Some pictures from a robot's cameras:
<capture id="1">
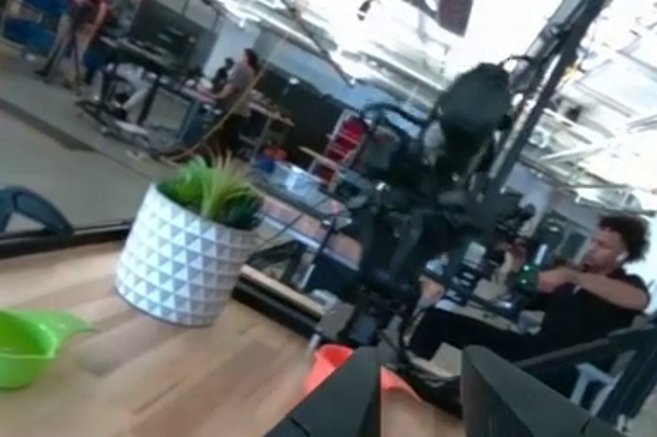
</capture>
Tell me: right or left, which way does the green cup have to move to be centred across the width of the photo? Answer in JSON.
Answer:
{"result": "right"}
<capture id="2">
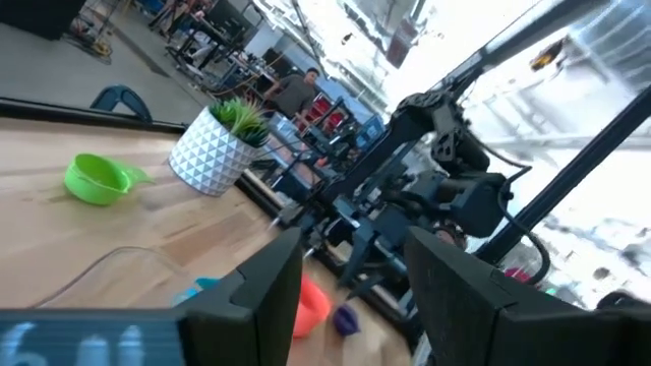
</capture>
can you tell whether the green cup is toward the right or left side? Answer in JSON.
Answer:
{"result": "left"}
